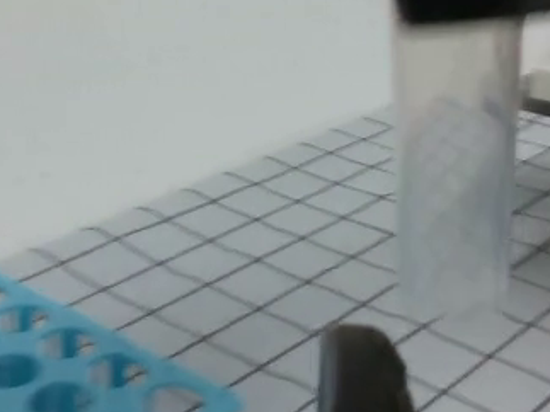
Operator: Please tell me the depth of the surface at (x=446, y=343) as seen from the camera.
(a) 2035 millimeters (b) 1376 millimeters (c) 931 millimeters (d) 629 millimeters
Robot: d
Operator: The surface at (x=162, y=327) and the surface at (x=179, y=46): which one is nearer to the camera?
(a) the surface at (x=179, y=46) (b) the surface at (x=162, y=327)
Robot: b
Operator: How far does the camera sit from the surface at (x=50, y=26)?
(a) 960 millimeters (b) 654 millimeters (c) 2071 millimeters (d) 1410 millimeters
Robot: b
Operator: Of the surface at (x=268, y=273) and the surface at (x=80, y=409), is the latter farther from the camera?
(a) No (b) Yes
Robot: a
